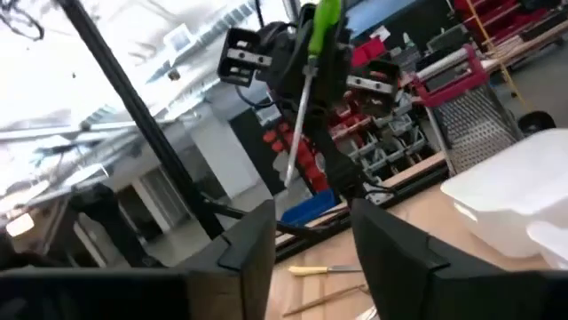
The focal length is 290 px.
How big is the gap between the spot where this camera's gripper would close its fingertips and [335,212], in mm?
772

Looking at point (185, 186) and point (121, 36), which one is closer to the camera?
point (185, 186)

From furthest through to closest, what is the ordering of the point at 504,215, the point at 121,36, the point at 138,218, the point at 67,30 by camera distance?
the point at 138,218
the point at 121,36
the point at 67,30
the point at 504,215

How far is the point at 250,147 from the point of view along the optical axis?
14.289ft

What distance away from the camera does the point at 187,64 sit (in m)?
4.313

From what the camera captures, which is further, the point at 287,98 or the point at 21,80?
the point at 21,80

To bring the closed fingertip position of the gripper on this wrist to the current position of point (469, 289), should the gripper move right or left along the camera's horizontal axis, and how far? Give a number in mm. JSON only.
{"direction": "right", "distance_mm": 19}

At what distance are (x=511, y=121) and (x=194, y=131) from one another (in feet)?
14.476

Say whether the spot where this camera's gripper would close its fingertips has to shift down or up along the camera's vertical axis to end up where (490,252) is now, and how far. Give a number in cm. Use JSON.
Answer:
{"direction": "down", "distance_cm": 11.0}

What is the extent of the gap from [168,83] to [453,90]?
446.3 centimetres

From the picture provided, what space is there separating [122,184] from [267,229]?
16.141 ft

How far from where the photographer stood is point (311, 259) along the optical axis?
2.200ft

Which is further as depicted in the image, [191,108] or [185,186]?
[191,108]

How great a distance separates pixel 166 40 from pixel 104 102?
1.277 metres

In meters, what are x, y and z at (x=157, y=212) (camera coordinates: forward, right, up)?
(4.392, -1.957, -0.765)

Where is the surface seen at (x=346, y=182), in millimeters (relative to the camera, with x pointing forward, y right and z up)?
(691, 149, -49)

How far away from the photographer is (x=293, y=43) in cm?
27.0

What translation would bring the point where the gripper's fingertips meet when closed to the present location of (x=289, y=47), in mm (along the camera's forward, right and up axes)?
(161, -6, 127)

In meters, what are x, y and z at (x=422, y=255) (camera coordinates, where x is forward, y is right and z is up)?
(0.062, 0.030, -0.020)

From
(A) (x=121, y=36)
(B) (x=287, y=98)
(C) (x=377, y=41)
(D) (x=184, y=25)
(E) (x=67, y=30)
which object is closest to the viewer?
(B) (x=287, y=98)

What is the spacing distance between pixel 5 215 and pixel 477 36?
6.248m

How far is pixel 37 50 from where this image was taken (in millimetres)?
2796

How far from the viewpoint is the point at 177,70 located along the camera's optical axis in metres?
4.313

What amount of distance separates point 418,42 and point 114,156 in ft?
15.923

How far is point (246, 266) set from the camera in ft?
0.203

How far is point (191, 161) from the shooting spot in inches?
178.60

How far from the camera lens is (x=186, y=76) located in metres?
4.338
